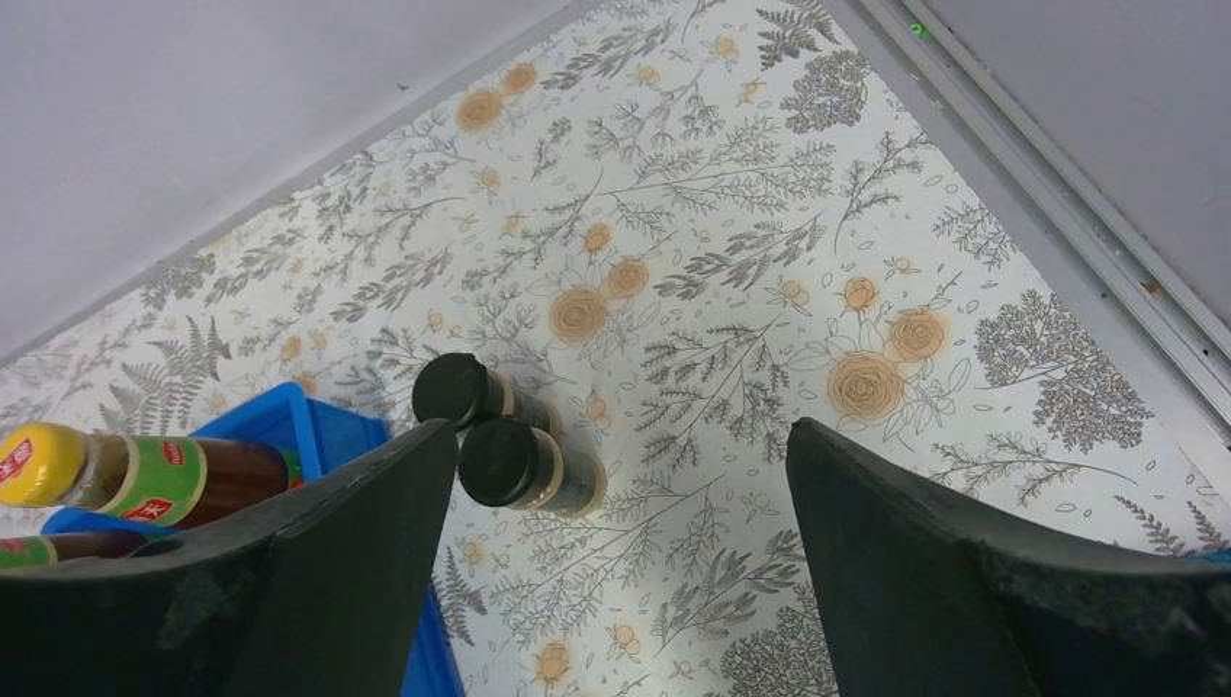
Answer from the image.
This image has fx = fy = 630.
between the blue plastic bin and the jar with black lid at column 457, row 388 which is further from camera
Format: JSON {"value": "blue plastic bin"}
